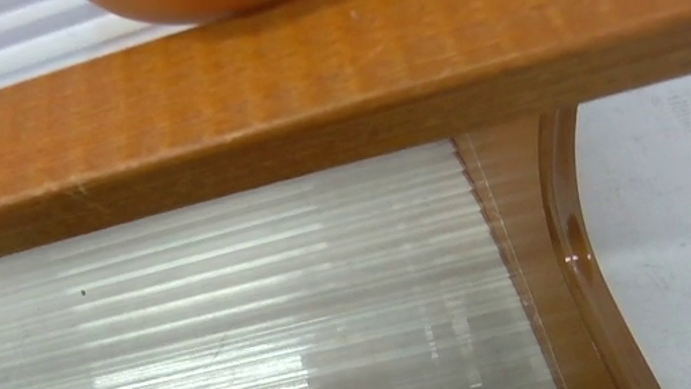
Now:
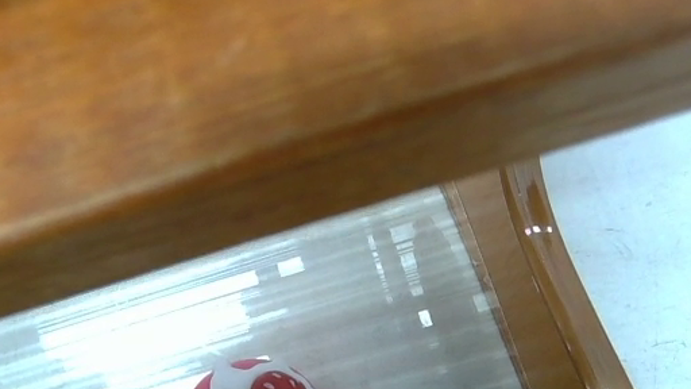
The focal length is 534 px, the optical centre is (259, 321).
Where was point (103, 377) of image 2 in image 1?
[186, 385]
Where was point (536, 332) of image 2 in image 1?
[580, 359]
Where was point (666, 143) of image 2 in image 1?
out of view
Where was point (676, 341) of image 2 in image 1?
out of view
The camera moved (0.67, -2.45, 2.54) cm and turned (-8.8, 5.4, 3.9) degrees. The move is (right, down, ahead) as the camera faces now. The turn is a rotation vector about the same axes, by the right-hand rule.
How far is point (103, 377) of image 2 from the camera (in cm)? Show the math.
In image 1: (186, 385)
Lens distortion: small
Without the rotation = (186, 385) rotated by (8.8, -5.4, -3.9) degrees = (136, 310)
Parallax in y = 310 − 377 = -67 px
Pixels from centre = 310 − 321 = -11 px
Depth = (focal length × move down − pixels from centre × move ahead) / parallax = (534 × (-2.45) − (-11) × 2.54) / (-67) = (-1308.3 − (-27.94)) / (-67) = -1280.36 / (-67) = 19.1 cm
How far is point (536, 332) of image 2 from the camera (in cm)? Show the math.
In image 1: (580, 359)
Lens distortion: small
Without the rotation = (580, 359) rotated by (8.8, -5.4, -3.9) degrees = (515, 258)
Parallax in y = 258 − 332 = -74 px
Pixels from centre = 258 − 321 = -63 px
Depth = (focal length × move down − pixels from centre × move ahead) / parallax = (534 × (-2.45) − (-63) × 2.54) / (-74) = (-1308.3 − (-160.02)) / (-74) = -1148.28 / (-74) = 15.5 cm
